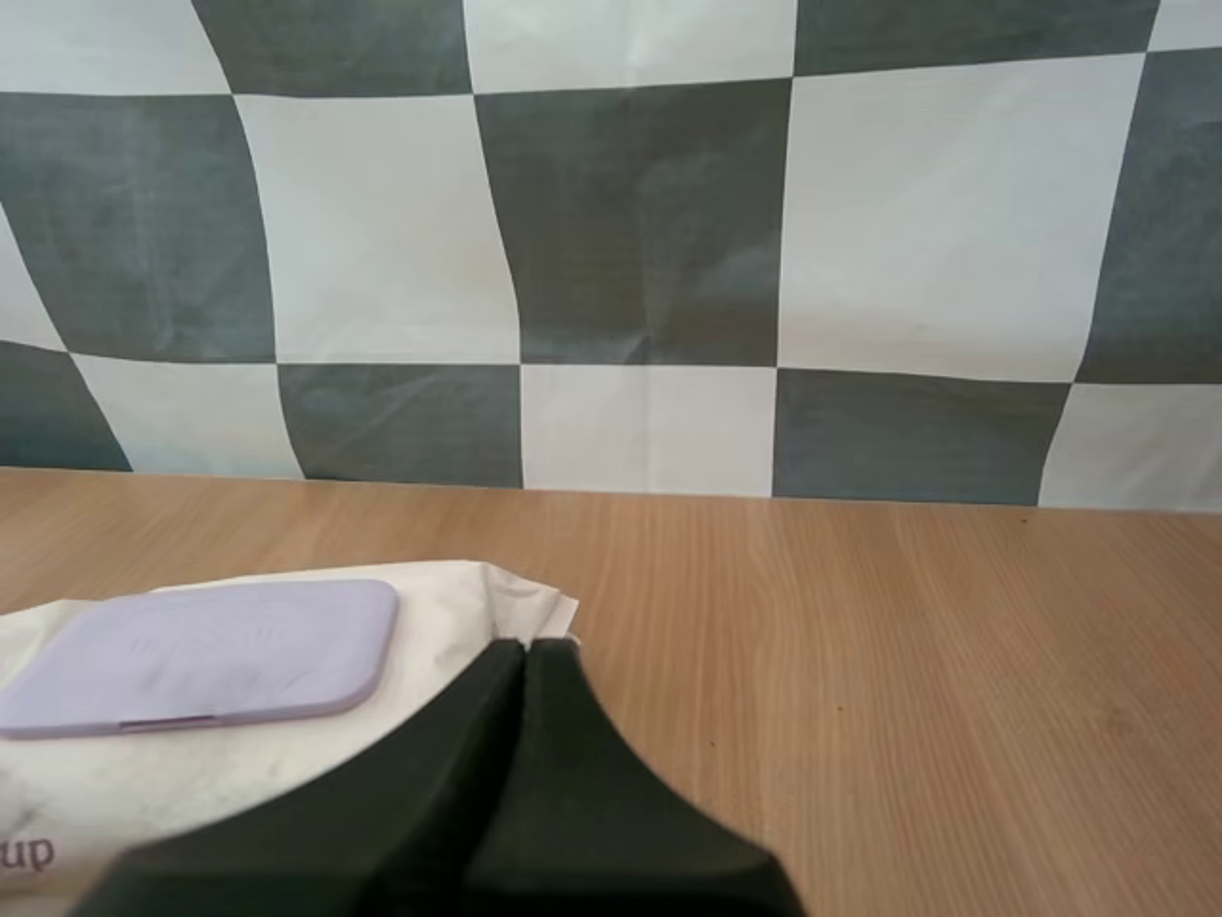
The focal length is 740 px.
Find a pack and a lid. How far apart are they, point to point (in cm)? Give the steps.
Pack: at (289, 709), depth ≈ 21.2 cm
Lid: at (201, 656), depth ≈ 22.8 cm
Gap across the image ≈ 3.7 cm
Depth gap = 22.8 - 21.2 = 1.6 cm
Straight-line distance = √(gap across the image² + depth gap²) = √(3.7² + 1.6²) = 4.0 cm
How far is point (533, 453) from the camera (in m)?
0.474
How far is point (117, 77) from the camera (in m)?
0.409
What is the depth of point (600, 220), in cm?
40.1
